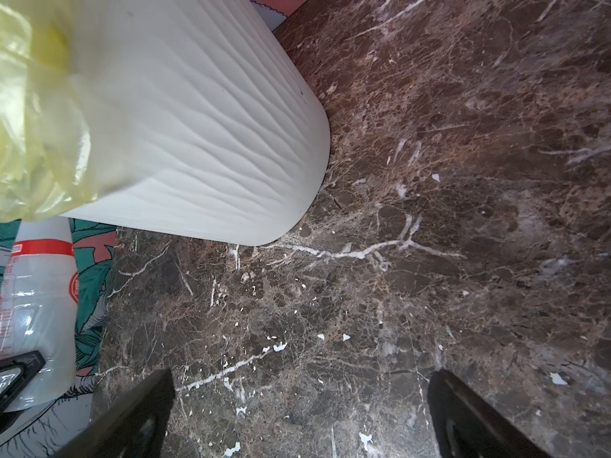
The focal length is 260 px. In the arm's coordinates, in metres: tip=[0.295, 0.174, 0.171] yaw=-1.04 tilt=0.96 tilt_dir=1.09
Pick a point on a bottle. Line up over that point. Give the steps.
Bottle: pixel (38, 298)
Going straight down, the gripper lands at: (415, 349)
Error right in the image: about -0.289 m
Error up in the image: about 0.039 m
Image right, in the arm's axes = (cos(yaw), sin(yaw)) = (cos(-1.04), sin(-1.04)) = (0.506, -0.862)
Image up, in the arm's axes = (-sin(yaw), cos(yaw)) = (0.862, 0.506)
Move = error right * image right + error up * image up = -0.289 * (0.506, -0.862) + 0.039 * (0.862, 0.506) = (-0.113, 0.269) m
New position = tip + move = (0.295, 0.174) + (-0.113, 0.269) = (0.182, 0.443) m
Distance to move = sqrt((-0.113)^2 + 0.269^2) = 0.292 m
Lined up before moving (within 0.02 m)? 0.292 >= 0.02, so no
